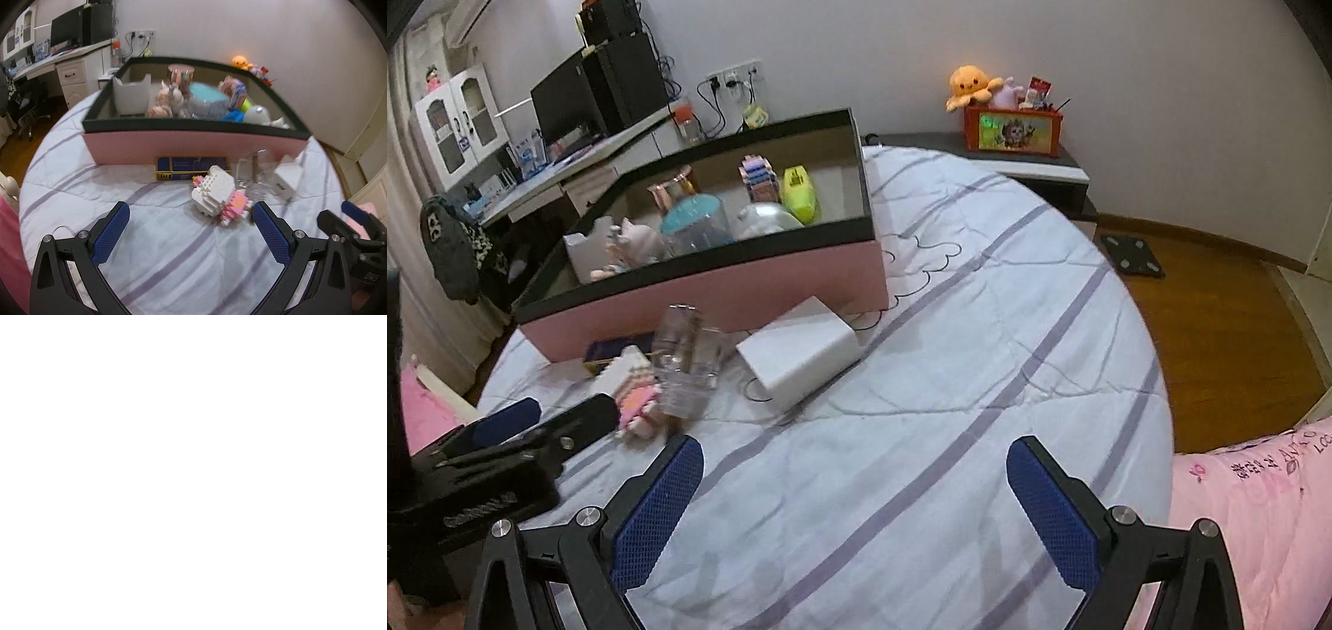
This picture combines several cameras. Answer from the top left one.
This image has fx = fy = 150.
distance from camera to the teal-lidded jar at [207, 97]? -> 19 centimetres
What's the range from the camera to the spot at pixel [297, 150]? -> 18 centimetres
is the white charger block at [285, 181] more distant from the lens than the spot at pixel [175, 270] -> yes
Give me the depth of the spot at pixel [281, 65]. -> 102 centimetres
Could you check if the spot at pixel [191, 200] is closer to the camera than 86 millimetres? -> no
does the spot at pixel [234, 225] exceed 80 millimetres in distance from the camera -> yes
